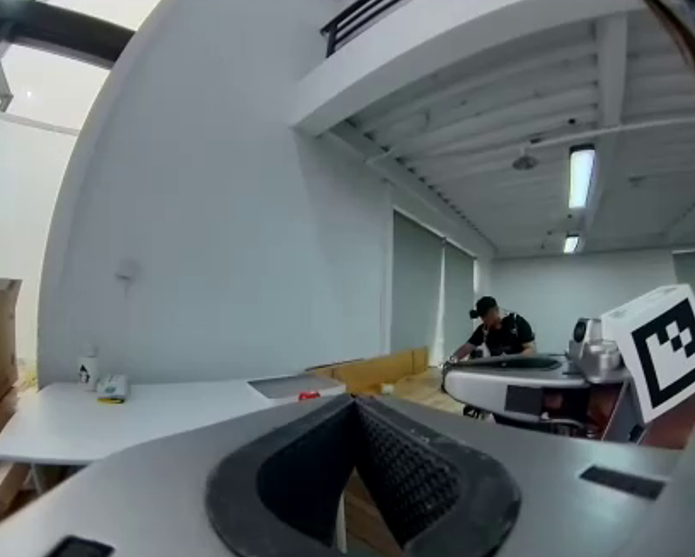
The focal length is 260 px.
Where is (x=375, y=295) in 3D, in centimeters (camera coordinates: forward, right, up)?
(230.2, 25.4, -15.5)

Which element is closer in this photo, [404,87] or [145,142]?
[145,142]

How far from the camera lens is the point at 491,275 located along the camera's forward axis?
16.724 ft

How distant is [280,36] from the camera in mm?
1540

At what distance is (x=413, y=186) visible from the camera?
8.695ft

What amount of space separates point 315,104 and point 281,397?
5.572ft

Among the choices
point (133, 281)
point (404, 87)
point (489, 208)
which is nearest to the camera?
point (133, 281)

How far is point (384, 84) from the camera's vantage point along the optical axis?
1.24 meters

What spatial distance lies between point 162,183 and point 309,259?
1008mm

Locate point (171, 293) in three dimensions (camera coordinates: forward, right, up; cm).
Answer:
(111.1, -86.2, -7.9)

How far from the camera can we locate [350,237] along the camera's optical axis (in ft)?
6.78

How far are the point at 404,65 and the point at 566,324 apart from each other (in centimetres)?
527.6

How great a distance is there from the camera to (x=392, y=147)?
2.25m

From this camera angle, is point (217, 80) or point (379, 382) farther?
point (379, 382)

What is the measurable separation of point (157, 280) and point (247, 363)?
26.51 inches

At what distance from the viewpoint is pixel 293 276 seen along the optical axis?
1.66m

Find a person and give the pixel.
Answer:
[494,333]

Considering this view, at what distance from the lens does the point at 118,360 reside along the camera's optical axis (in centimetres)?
90.8
